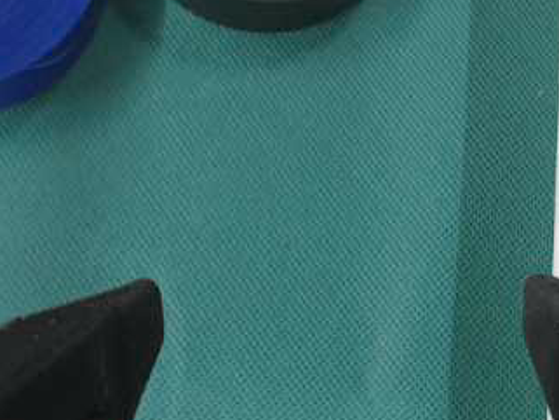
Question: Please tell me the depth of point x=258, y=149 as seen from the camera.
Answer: 26.9 centimetres.

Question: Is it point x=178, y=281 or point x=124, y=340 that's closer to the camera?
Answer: Point x=124, y=340.

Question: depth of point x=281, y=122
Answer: 27.1 centimetres.

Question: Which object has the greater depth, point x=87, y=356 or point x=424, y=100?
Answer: Point x=424, y=100.

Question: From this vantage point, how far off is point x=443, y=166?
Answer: 27.2 centimetres.

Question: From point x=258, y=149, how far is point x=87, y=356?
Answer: 14.5 centimetres.

